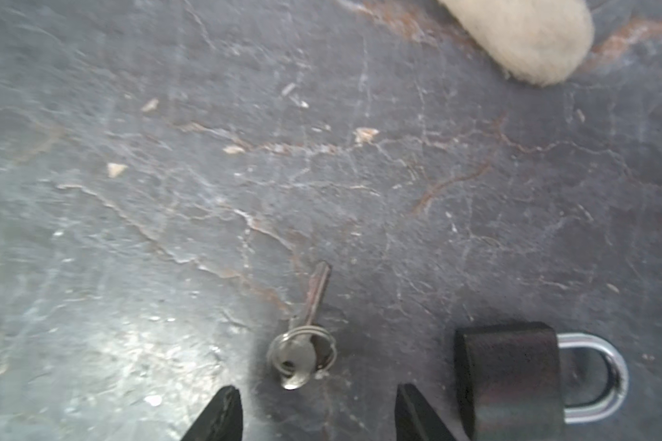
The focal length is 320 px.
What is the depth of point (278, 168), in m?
0.113
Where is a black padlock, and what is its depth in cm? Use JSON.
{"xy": [506, 359], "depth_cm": 9.8}
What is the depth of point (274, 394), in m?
0.110
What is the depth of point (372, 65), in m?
0.113
